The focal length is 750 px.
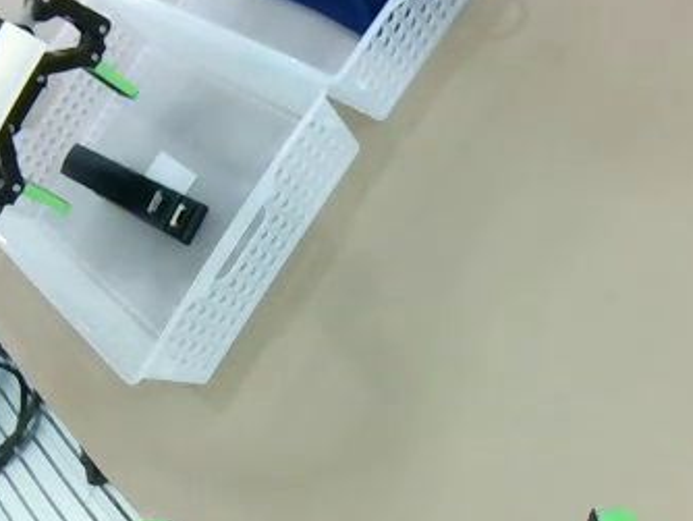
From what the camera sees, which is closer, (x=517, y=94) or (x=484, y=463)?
(x=484, y=463)

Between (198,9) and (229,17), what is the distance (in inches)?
1.64

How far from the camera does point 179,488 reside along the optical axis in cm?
48.3

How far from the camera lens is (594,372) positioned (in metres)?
0.387

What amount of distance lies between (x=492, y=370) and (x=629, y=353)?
0.255 ft

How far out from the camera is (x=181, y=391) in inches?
19.94

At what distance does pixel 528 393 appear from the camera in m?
0.400

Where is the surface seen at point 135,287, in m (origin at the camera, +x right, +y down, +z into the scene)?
(-0.159, 0.019, 0.555)

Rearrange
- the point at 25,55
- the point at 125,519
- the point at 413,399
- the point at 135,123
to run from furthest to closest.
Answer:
1. the point at 125,519
2. the point at 135,123
3. the point at 413,399
4. the point at 25,55

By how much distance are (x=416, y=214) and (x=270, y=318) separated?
4.59 inches

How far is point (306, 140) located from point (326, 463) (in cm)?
19.3

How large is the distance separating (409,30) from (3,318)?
42.5 centimetres

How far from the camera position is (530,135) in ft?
1.475

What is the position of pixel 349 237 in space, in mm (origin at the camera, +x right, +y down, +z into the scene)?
(2, -15, 484)

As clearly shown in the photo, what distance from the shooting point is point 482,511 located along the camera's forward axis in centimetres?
39.0

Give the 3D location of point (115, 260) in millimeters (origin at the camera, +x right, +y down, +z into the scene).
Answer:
(-181, -2, 573)

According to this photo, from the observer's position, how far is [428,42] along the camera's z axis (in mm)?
490

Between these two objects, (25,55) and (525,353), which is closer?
(25,55)

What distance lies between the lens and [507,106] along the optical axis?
462mm

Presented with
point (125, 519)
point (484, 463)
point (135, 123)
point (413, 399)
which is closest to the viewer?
point (484, 463)

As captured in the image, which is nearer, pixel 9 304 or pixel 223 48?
pixel 223 48

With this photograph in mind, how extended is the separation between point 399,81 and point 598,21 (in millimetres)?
137

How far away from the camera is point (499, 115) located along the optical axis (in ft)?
1.520
